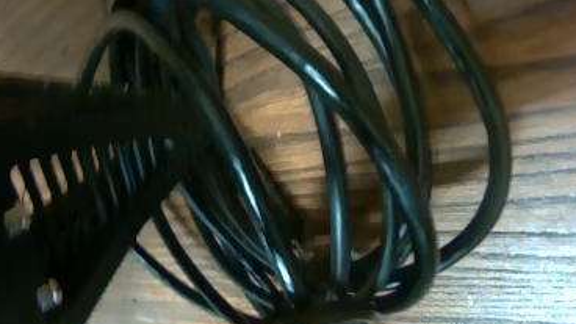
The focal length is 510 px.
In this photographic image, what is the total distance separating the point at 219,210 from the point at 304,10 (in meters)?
0.066

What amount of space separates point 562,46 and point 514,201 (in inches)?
1.44

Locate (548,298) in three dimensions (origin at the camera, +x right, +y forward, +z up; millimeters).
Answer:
(66, 128, -34)

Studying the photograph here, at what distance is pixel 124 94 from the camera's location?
121mm

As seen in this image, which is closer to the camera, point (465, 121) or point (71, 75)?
point (465, 121)

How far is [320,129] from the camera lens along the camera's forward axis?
133 millimetres

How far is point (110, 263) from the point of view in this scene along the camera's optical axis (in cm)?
12.0

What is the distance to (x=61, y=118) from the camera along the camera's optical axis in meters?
0.102

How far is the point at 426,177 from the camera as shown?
12.5 cm

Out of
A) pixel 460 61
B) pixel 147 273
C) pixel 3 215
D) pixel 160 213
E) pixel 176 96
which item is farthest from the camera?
pixel 147 273

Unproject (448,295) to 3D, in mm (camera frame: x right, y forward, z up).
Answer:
(45, 141, -37)

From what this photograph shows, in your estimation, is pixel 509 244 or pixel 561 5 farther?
pixel 509 244

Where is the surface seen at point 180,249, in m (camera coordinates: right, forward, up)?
(-0.039, 0.182, -0.032)

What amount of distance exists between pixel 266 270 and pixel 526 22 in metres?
0.098

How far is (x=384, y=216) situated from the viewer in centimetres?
12.5

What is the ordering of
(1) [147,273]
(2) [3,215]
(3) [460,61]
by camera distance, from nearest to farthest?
(2) [3,215], (3) [460,61], (1) [147,273]

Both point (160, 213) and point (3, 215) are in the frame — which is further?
point (160, 213)

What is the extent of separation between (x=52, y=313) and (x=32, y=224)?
21 millimetres

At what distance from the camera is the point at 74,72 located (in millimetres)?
181

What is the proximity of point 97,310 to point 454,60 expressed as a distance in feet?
0.658

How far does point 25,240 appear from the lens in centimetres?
9.9

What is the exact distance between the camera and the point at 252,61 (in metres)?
0.144

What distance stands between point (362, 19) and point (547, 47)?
39mm
